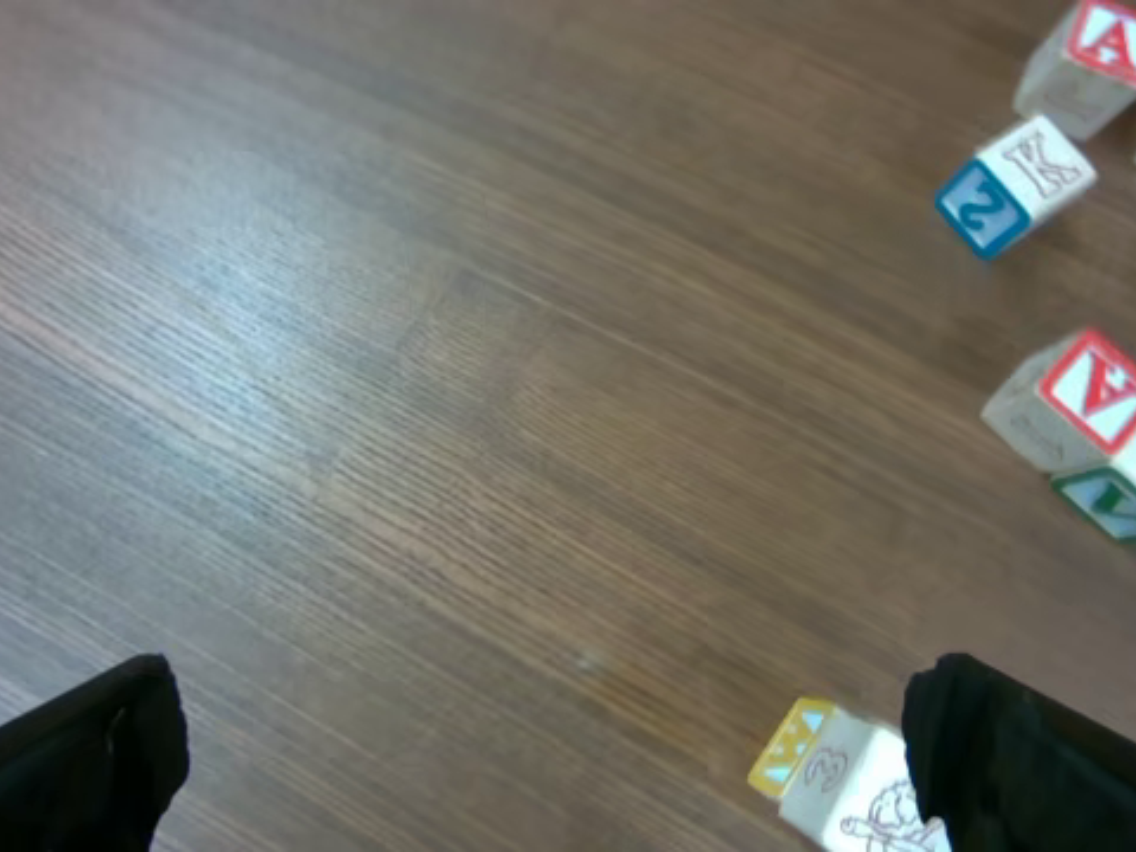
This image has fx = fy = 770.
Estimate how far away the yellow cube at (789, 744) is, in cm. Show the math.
True size ≈ 3.1 cm
Edges: (760, 791), (818, 699)
Size in the image = √((818 - 760)² + (791 - 699)²) = 109 px
Depth = focal length · true size / size in the image = 770 · 3.1 / 109 = 21.9 cm
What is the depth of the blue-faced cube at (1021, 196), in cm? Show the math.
True size ≈ 3.0 cm
Edges: (987, 148), (1040, 223)
Size in the image = √((1040 - 987)² + (223 - 148)²) = 92 px
Depth = focal length · true size / size in the image = 770 · 3.0 / 92 = 25.1 cm
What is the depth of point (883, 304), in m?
0.270
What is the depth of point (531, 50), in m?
0.294
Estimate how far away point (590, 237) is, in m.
0.274
